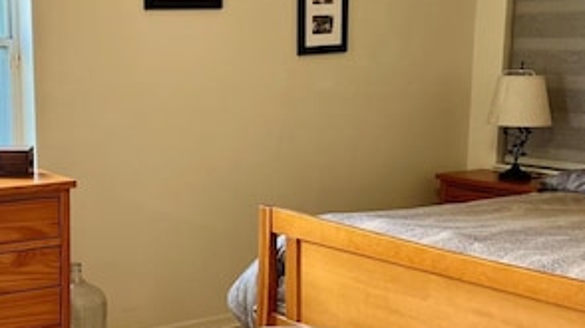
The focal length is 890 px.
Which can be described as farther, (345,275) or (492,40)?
(492,40)

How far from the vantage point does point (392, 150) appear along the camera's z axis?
15.5ft

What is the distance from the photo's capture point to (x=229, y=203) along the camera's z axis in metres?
4.11

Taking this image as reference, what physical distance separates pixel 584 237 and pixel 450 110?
1.99m

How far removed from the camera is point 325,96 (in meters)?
4.41

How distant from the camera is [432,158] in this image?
194 inches

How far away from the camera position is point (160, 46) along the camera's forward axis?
149 inches

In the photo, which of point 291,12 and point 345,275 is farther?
point 291,12

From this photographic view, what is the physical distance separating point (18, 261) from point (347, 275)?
1108mm

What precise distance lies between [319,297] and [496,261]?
680mm

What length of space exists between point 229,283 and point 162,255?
419 millimetres

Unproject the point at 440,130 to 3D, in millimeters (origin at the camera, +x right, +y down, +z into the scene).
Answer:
(779, -177, 4939)

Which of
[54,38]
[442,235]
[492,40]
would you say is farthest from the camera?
[492,40]

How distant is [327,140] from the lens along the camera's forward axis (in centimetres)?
445

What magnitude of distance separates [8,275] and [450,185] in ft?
8.01

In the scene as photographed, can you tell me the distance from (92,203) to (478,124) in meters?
2.32

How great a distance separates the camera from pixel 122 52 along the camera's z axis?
3681mm

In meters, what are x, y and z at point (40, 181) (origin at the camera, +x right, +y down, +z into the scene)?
(-0.86, 0.06, 2.98)

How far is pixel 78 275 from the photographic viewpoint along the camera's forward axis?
3.45m

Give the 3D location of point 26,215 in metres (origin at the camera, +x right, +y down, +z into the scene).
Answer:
(-0.90, 0.17, 2.96)

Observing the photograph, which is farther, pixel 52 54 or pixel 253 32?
pixel 253 32

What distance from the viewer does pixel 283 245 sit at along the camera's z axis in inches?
124

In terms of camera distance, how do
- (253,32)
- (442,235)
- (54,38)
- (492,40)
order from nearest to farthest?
(442,235), (54,38), (253,32), (492,40)
